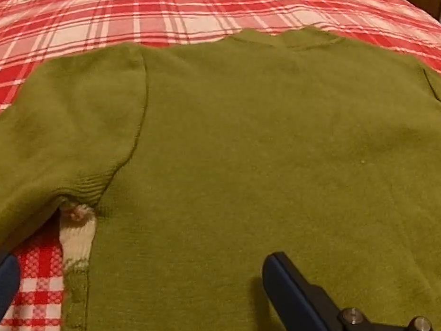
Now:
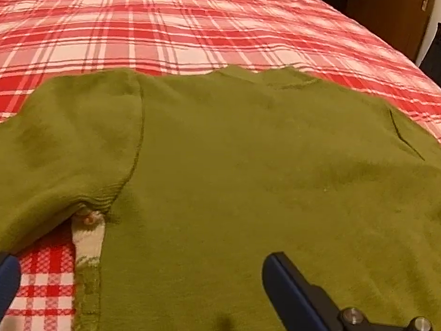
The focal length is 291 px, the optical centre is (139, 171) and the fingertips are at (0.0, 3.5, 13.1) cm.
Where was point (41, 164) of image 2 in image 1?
[30, 154]
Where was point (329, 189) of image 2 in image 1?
[367, 160]
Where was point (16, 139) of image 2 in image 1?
[9, 130]
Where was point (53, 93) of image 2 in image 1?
[48, 76]
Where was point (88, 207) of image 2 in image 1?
[71, 200]
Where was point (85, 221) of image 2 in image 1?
[72, 215]
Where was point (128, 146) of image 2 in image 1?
[129, 126]
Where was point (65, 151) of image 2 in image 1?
[54, 137]
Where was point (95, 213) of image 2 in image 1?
[81, 207]
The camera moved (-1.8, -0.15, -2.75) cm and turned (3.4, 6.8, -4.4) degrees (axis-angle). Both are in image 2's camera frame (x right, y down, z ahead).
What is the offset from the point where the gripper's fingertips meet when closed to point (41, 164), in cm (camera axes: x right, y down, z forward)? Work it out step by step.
Same point in image 1: (30, 154)
Lens distortion: small
Corrected for the turn = (30, 154) rotated by (-3.4, -6.8, 4.4) degrees = (-10, 161)
Shift in x = -10 - 41 = -51 px
Pixels from centre = -10 - 139 = -149 px
Depth = (focal length · move right - pixels from centre · move ahead) / shift = (291 · (-1.8) - (-149) · (-2.75)) / (-51) = (-523.8 - 409.75) / (-51) = -933.55 / (-51) = 18.3 cm
Right of the camera ≈ -6.5 cm
Down from the camera ≈ -0.4 cm
Offset = (right, down, depth) - fingertips = (-6.5, -0.4, 18.3) - (0.0, 3.5, 13.1) = (-6.5, -3.9, 5.2) cm
If I closed now, would that point be between the fingertips? no
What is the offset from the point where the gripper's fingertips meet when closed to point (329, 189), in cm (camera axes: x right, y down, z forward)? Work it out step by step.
Same point in image 1: (367, 160)
Lens distortion: too large to triangulate
Depth by eye ≈ 18.7 cm
Right of the camera ≈ 14.5 cm
Down from the camera ≈ 1.4 cm
Offset = (right, down, depth) - fingertips = (14.5, 1.4, 18.7) - (0.0, 3.5, 13.1) = (14.5, -2.1, 5.6) cm
If I closed now, would that point be between the fingertips? no
